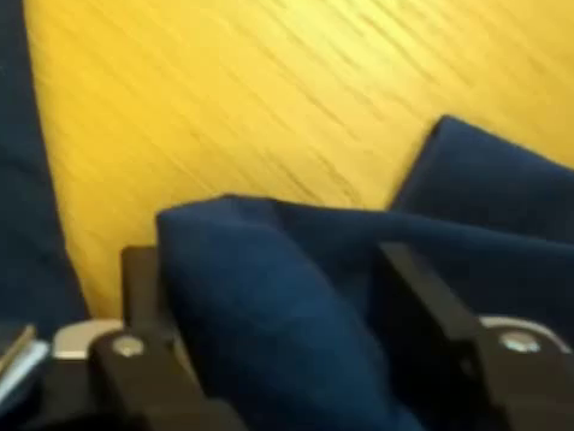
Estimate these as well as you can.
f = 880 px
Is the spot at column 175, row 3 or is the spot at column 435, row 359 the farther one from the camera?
spot at column 175, row 3
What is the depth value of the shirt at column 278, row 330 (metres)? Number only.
0.146
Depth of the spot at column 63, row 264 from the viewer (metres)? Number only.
0.181
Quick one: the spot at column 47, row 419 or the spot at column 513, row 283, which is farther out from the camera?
spot at column 513, row 283
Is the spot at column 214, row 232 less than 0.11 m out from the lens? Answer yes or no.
No.
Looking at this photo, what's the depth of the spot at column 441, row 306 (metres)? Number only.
0.147
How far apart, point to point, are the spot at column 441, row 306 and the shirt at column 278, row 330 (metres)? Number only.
0.026
